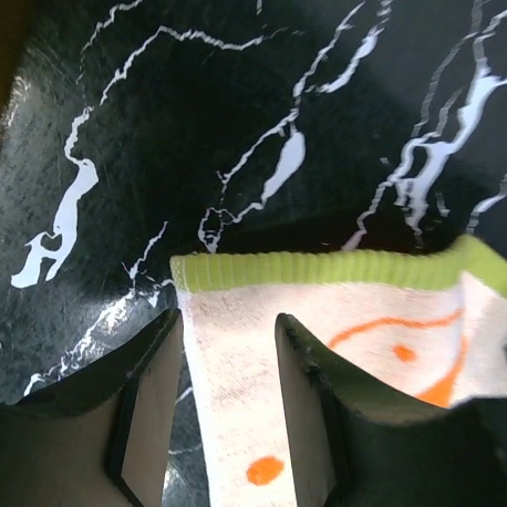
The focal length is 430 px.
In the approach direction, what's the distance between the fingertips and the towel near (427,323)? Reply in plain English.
The approach-axis offset between the TCP and the towel near (427,323) is 2 cm.
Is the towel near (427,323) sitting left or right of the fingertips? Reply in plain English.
To reach the towel near (427,323), the hand has to go right.
